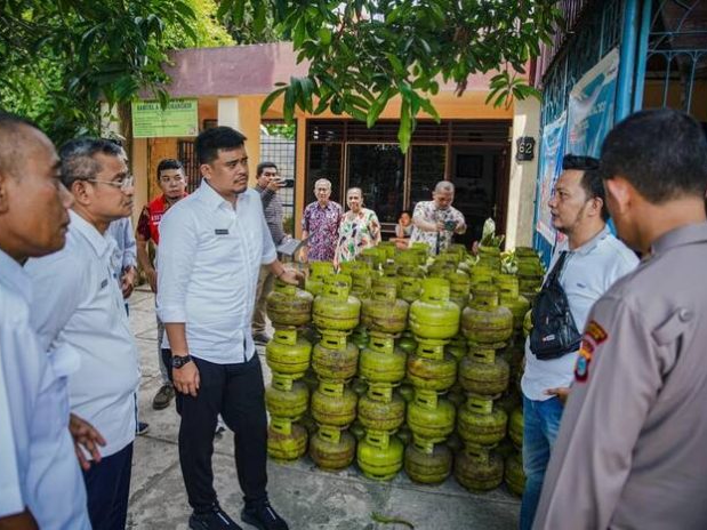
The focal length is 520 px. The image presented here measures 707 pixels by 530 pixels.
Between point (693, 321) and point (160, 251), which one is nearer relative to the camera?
point (693, 321)

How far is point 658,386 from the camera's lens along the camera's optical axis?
1165mm

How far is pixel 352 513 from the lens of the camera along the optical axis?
303 cm

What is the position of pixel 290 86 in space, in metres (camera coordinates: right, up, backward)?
(-0.27, 0.77, -2.24)

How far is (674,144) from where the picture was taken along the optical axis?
4.04 feet

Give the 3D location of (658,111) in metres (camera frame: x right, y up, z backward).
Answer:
(0.75, 0.38, -1.29)

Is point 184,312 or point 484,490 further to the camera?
point 484,490

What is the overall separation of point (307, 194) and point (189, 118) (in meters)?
3.12

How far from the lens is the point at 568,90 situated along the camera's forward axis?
16.4ft

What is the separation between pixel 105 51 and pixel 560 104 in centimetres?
437

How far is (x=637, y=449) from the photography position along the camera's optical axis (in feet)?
4.08

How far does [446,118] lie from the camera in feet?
31.7

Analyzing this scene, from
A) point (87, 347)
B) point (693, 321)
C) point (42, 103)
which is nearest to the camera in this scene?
point (693, 321)

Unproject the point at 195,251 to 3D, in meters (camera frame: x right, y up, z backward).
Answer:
(-0.78, 0.07, -2.57)

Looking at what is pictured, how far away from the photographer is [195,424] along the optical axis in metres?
2.66

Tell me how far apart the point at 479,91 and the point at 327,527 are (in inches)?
248

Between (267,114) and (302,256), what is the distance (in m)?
4.61

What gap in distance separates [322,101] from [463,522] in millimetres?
2443

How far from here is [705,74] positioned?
18.3 feet

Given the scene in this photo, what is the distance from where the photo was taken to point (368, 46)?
114 inches

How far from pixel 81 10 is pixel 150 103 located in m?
5.13

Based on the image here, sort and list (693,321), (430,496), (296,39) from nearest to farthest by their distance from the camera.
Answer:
(693,321) → (296,39) → (430,496)
